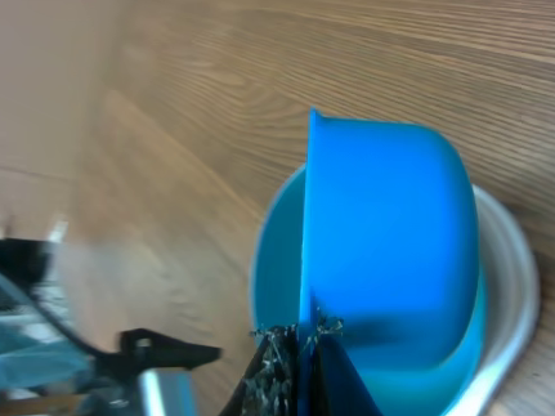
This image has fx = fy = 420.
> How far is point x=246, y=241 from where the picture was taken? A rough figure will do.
Around 473 mm.
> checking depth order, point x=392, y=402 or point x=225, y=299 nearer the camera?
Point x=392, y=402.
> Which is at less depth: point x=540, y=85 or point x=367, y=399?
Point x=367, y=399.
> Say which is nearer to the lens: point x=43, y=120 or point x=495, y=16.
Point x=495, y=16.
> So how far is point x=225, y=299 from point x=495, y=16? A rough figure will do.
Around 384 mm.
